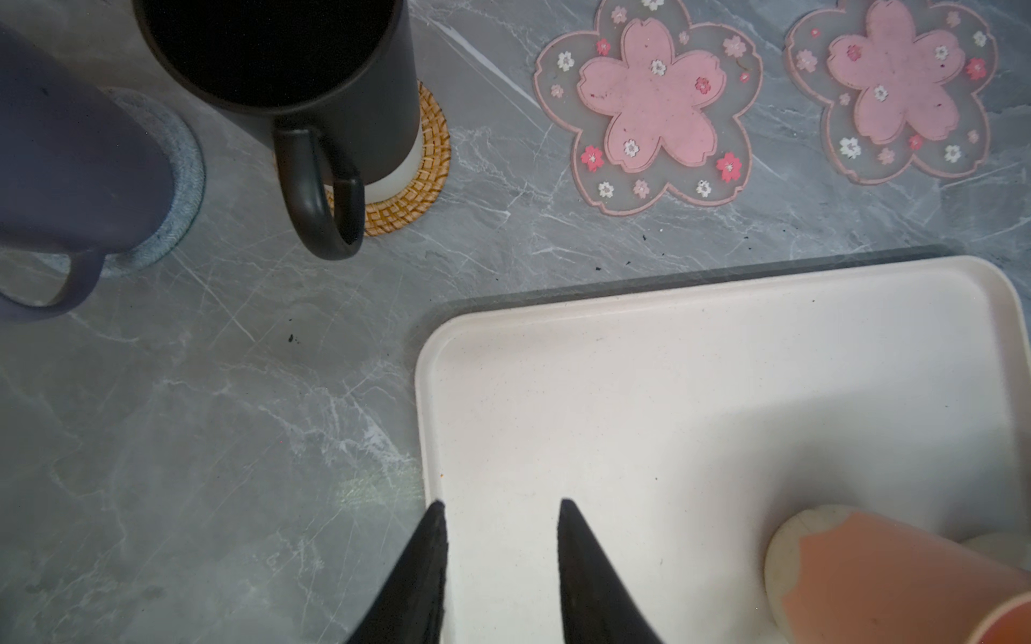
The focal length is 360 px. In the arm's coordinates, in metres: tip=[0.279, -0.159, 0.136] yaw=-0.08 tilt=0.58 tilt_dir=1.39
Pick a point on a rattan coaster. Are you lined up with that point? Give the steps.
Rattan coaster: at (388, 216)
Spot straight below the gripper: (485, 432)
Offset right in the picture ≈ -0.059 m
Offset up in the picture ≈ 0.123 m
Picture right, in the arm's axes = (cos(yaw), sin(yaw)) = (cos(-0.08), sin(-0.08)) = (0.997, -0.080)
Picture up, in the arm's axes = (-sin(yaw), cos(yaw)) = (0.080, 0.997)
Move = offset right × picture right + offset up × picture up = -0.059 × (0.997, -0.080) + 0.123 × (0.080, 0.997) = (-0.049, 0.127) m
Goal = tip + move = (0.279, -0.159) + (-0.049, 0.127) = (0.230, -0.032) m
Length of the move = √((-0.049)² + 0.127²) = 0.136 m
Lined up (within 0.02 m)? 0.136 ≥ 0.02, so no
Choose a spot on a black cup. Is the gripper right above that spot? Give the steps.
Black cup: at (334, 126)
Spot straight below the gripper: (485, 432)
Offset right in the picture ≈ -0.058 m
Offset up in the picture ≈ 0.121 m
Picture right, in the arm's axes = (cos(yaw), sin(yaw)) = (cos(-0.08), sin(-0.08)) = (0.997, -0.080)
Picture up, in the arm's axes = (-sin(yaw), cos(yaw)) = (0.080, 0.997)
Move = offset right × picture right + offset up × picture up = -0.058 × (0.997, -0.080) + 0.121 × (0.080, 0.997) = (-0.048, 0.125) m
Goal = tip + move = (0.279, -0.159) + (-0.048, 0.125) = (0.231, -0.034) m
Length of the move = √((-0.048)² + 0.125²) = 0.134 m
Lined up (within 0.02 m)? 0.134 ≥ 0.02, so no
